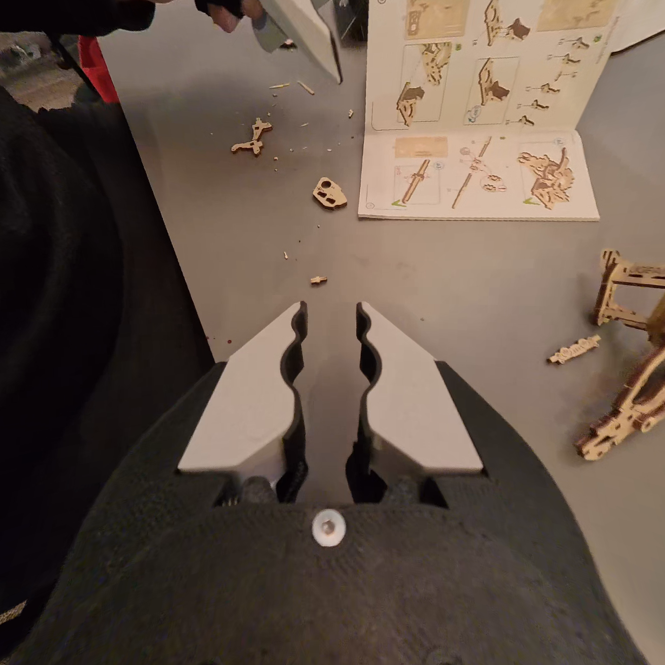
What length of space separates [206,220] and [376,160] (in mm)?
146

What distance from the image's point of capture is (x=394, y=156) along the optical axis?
0.229 metres

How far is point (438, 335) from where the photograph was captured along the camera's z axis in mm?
177

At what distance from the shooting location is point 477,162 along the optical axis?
0.219 metres

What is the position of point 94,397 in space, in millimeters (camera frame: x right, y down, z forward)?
(-159, 43, 190)

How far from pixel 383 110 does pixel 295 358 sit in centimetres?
23.5

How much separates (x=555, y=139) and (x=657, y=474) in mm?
233

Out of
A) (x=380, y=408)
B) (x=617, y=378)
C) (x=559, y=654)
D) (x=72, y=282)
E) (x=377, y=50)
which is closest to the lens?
(x=559, y=654)

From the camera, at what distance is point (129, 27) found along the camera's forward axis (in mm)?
233

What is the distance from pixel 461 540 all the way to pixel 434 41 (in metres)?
0.292

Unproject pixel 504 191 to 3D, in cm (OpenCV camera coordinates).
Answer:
(12.7, -10.4, 20.8)

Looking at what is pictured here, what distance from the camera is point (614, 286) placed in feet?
0.527

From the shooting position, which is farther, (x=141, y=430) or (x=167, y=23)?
(x=167, y=23)

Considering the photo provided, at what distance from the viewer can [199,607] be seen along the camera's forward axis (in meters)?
0.041

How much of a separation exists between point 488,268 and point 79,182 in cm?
30.1

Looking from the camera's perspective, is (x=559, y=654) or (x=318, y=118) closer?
(x=559, y=654)

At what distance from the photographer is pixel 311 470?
158 millimetres

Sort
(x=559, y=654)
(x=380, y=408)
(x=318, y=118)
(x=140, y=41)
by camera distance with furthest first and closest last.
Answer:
(x=140, y=41)
(x=318, y=118)
(x=380, y=408)
(x=559, y=654)

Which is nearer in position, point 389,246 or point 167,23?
point 389,246

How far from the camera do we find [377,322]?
0.115m

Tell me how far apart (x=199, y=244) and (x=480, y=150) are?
232 mm

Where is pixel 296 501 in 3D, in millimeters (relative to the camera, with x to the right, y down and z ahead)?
(-19, 91, 153)

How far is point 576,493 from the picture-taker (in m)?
0.142
